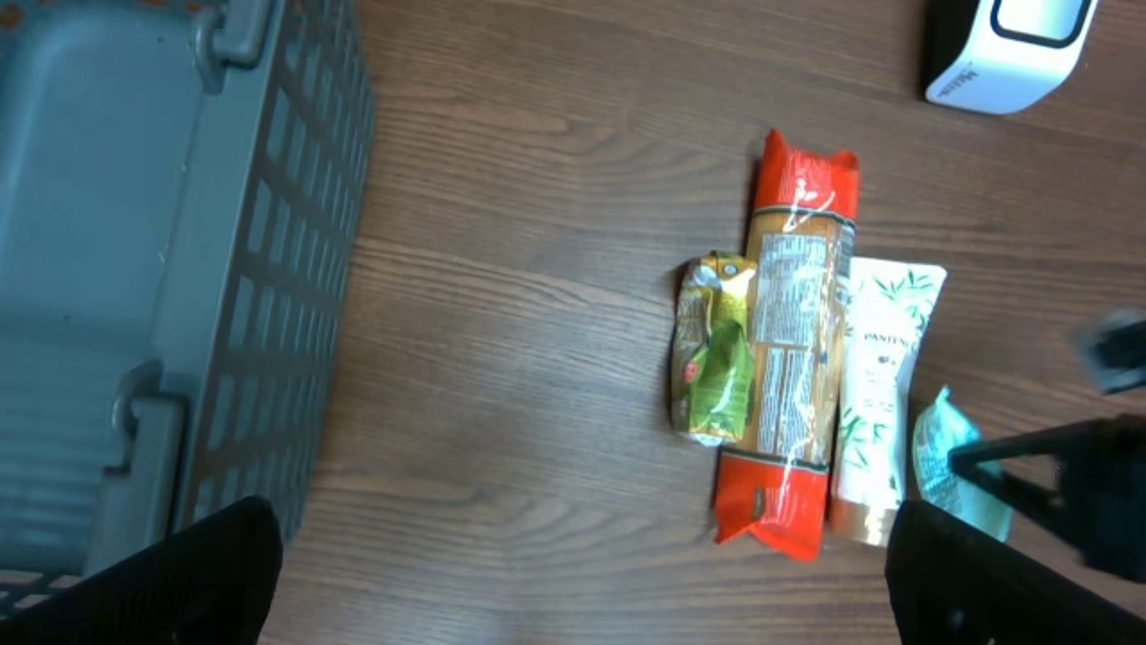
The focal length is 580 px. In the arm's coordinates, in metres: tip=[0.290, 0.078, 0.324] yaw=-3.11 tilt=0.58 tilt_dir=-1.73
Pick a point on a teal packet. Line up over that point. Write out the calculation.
Teal packet: pixel (944, 429)
Where the gripper would land: (517, 420)
Offset right in the image ≈ 0.302 m
Offset up in the image ≈ -0.003 m
Image right, in the arm's axes = (cos(yaw), sin(yaw)) = (cos(-3.11), sin(-3.11)) = (-1.000, -0.032)
Image up, in the arm's axes = (-sin(yaw), cos(yaw)) = (0.032, -1.000)
Move = offset right * image right + offset up * image up = 0.302 * (-1.000, -0.032) + (-0.003) * (0.032, -1.000) = (-0.302, -0.007) m
Goal = tip + move = (0.290, 0.078) + (-0.302, -0.007) = (-0.012, 0.071) m
Distance to move = sqrt((-0.302)^2 + (-0.007)^2) = 0.302 m
Lined up already (within 0.02 m)? 0.302 >= 0.02, so no
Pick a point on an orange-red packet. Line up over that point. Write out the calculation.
Orange-red packet: pixel (770, 502)
Where the gripper would land: (517, 420)
Offset right in the image ≈ 0.173 m
Offset up in the image ≈ -0.053 m
Image right, in the arm's axes = (cos(yaw), sin(yaw)) = (cos(-3.11), sin(-3.11)) = (-1.000, -0.032)
Image up, in the arm's axes = (-sin(yaw), cos(yaw)) = (0.032, -1.000)
Move = offset right * image right + offset up * image up = 0.173 * (-1.000, -0.032) + (-0.053) * (0.032, -1.000) = (-0.175, 0.047) m
Goal = tip + move = (0.290, 0.078) + (-0.175, 0.047) = (0.115, 0.125) m
Distance to move = sqrt((-0.175)^2 + 0.047^2) = 0.181 m
Lined up already (within 0.02 m)? 0.181 >= 0.02, so no
